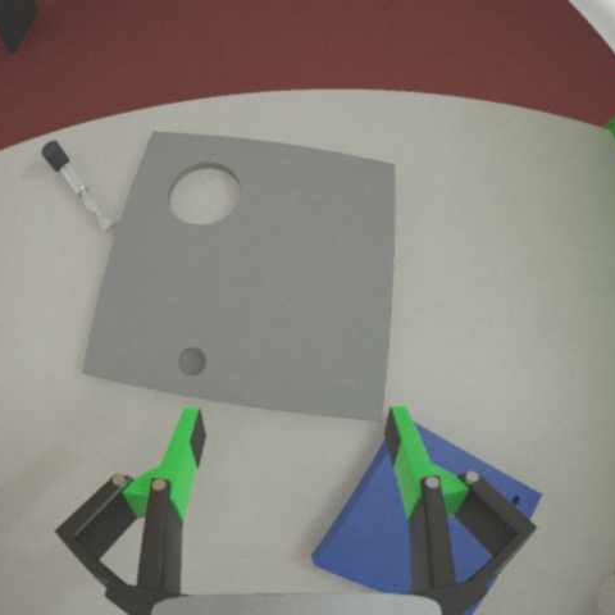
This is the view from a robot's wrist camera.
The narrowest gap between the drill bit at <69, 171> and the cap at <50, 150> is 5 mm.
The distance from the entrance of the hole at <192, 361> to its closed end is 7 mm.
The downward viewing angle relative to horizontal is 75 deg.
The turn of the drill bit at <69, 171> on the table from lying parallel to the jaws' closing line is 47 deg.
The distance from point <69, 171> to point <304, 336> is 223 mm.
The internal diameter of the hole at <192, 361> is 18 mm.
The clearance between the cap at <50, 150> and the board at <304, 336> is 72 mm.
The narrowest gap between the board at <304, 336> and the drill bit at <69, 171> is 4 mm.
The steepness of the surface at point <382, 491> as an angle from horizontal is 0 deg.
